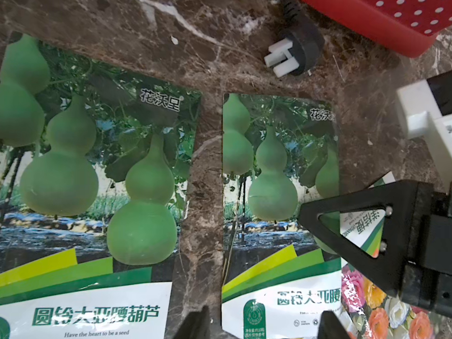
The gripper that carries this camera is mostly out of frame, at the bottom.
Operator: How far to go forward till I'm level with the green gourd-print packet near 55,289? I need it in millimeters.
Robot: 53
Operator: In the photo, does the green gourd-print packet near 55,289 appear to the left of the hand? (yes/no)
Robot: Yes
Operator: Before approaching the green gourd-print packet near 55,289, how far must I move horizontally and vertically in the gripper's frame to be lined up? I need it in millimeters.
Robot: 119 to the left and 44 down
